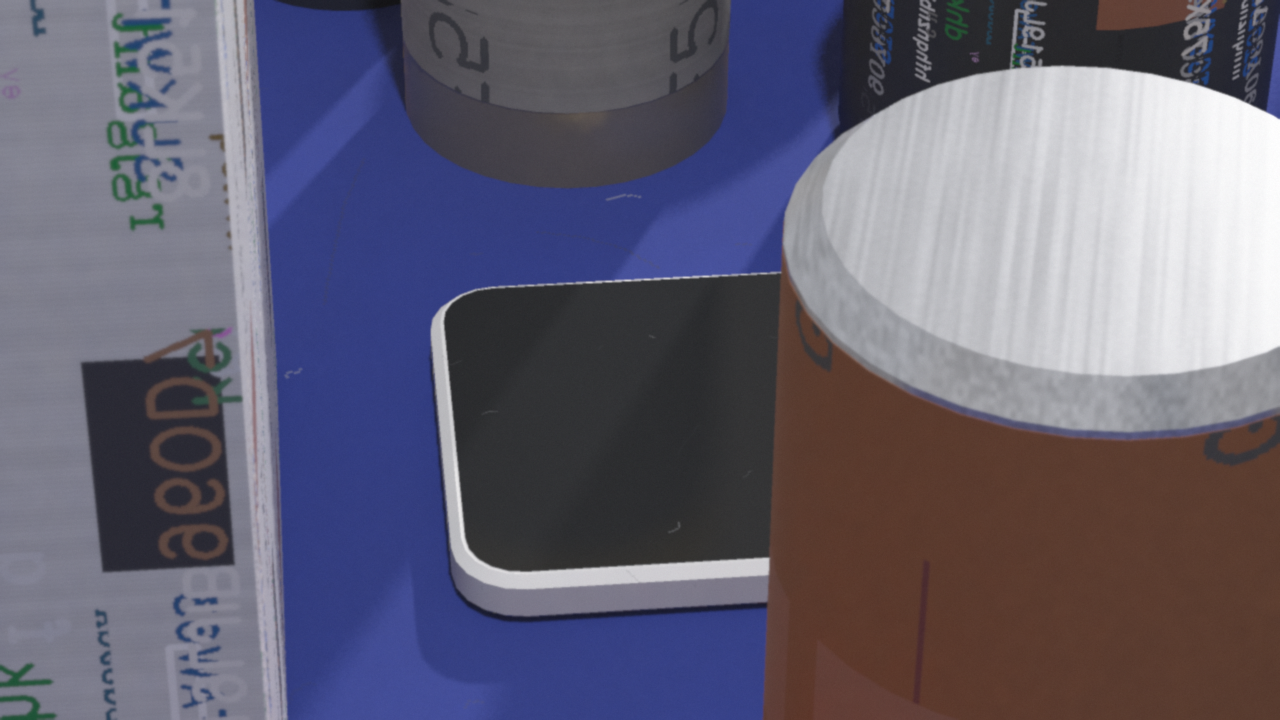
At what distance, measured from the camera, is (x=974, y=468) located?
0.37 meters

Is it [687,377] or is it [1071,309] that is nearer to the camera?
[1071,309]

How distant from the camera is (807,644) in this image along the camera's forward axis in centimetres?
40.3

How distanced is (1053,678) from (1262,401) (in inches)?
1.54

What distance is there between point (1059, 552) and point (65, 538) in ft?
0.33

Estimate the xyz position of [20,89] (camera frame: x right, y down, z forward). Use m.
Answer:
(-0.056, -0.024, 0.325)

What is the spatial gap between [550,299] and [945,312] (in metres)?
0.20

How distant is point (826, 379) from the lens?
0.38m

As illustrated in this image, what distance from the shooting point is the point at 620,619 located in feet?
1.70

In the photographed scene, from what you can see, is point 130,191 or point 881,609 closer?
point 130,191

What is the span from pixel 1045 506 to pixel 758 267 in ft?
0.73

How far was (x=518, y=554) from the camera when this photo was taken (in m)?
0.52

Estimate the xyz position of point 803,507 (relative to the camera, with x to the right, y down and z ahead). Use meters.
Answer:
(0.018, 0.016, 0.394)

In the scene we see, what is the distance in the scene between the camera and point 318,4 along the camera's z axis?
65.0 centimetres

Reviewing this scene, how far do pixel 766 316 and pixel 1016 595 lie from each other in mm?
190

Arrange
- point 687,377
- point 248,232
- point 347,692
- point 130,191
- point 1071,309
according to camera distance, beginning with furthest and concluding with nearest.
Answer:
point 687,377, point 347,692, point 248,232, point 1071,309, point 130,191

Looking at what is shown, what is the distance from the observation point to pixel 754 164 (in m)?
0.61

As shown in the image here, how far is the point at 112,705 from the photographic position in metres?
0.37

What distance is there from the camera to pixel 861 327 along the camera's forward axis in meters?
0.37

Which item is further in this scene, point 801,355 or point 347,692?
point 347,692

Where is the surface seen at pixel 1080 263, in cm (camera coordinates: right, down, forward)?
(4.6, -1.0, 37.9)

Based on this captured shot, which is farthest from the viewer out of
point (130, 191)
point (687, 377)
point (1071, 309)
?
point (687, 377)

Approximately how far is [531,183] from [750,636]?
11.8 cm
